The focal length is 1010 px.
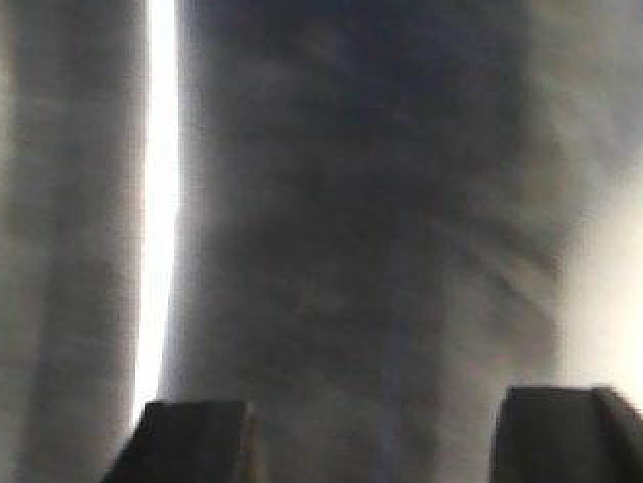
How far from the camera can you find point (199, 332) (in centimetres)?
22.3

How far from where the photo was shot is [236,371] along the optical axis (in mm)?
221

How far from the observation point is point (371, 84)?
0.24 metres

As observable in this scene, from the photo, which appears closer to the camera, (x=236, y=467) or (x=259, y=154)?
(x=236, y=467)

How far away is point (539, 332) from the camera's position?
22.3 centimetres

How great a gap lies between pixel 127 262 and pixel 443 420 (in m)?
0.08

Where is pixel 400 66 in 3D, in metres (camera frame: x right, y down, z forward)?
(0.019, -0.041, 0.237)

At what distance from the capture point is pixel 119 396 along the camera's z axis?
222 millimetres

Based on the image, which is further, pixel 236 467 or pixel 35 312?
pixel 35 312

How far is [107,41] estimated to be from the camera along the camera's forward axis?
244mm

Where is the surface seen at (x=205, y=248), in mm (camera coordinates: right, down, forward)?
(-26, 2, 228)

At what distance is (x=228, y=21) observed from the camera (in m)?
0.24

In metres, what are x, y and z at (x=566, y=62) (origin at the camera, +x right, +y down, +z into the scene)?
(0.058, -0.043, 0.237)

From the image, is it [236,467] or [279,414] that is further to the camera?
[279,414]

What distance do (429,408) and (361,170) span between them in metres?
0.06

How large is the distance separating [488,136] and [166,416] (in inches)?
5.64

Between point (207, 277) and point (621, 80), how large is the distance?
0.11 metres

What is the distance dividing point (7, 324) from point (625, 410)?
0.16m

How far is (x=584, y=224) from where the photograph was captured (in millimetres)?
227

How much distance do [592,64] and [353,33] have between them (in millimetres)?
58

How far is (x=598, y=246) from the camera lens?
0.23 m
